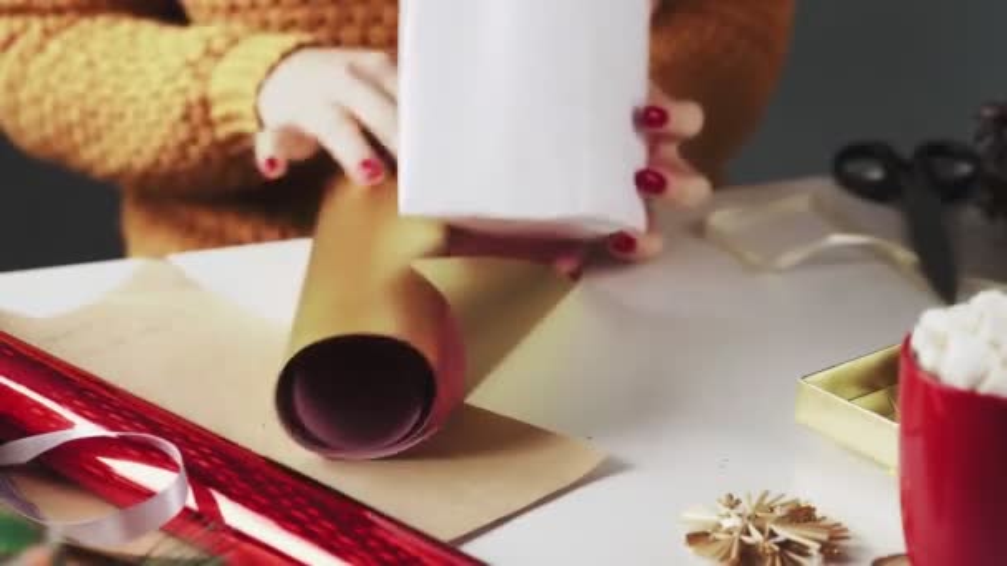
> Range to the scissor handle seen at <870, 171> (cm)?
143.5 centimetres.
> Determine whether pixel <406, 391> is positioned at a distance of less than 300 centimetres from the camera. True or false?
True.
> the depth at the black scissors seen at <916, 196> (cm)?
137.8 centimetres.
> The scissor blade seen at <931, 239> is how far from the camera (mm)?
1313 millimetres.
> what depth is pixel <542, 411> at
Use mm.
1123 millimetres.
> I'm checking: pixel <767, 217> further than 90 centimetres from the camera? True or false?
True.
